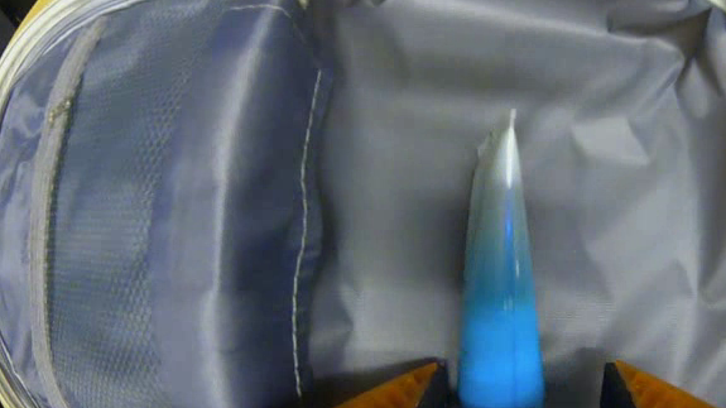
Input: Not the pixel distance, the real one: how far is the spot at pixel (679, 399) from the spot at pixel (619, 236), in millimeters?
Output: Somewhere around 80 mm.
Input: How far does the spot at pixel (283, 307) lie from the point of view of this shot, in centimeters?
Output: Roughly 11.1 cm.
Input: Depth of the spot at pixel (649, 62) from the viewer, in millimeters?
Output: Depth: 145 mm.
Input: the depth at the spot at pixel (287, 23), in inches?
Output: Its depth is about 4.5 in.
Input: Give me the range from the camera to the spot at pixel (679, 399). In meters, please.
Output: The spot at pixel (679, 399) sits about 0.077 m away.
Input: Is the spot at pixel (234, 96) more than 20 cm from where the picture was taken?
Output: No
